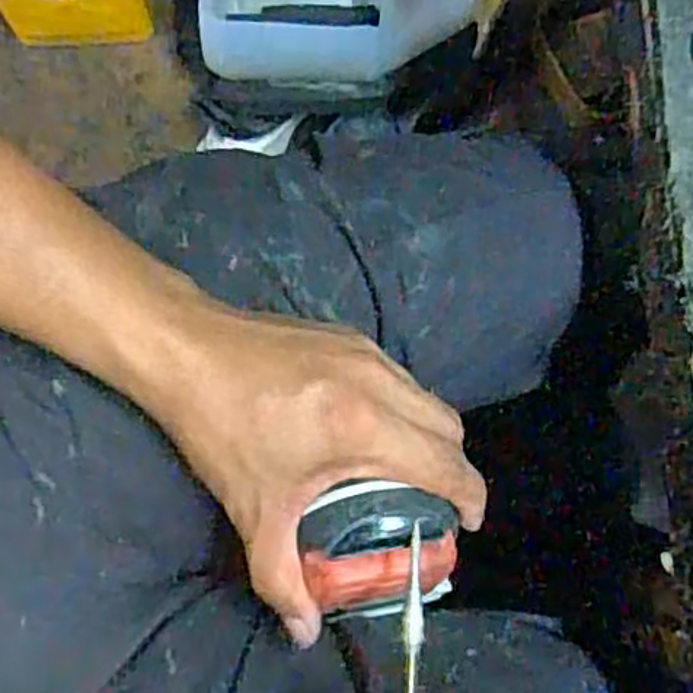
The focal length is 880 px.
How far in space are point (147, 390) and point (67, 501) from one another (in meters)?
0.07

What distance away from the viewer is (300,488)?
0.35 meters

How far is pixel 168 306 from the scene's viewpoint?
0.36 m

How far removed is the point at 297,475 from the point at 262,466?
0.046 feet

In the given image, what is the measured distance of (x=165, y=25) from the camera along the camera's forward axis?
37.42 inches

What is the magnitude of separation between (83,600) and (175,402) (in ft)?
0.32

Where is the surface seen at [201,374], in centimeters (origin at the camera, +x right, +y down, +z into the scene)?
(-5.6, 1.1, 34.2)

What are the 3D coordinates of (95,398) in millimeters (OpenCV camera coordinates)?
(-107, 22, 382)

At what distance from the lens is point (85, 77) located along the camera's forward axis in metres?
1.00

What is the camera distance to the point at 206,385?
34.2cm

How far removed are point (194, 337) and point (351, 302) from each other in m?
0.09

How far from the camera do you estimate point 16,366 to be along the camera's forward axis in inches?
14.63

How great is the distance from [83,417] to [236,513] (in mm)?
80

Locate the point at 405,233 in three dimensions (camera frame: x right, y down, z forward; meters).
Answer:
(0.028, -0.054, 0.421)

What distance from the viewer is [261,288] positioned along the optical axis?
0.40 m

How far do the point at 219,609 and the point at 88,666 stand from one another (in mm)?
58

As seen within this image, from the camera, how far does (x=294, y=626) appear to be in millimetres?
374

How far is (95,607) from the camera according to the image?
37.4cm
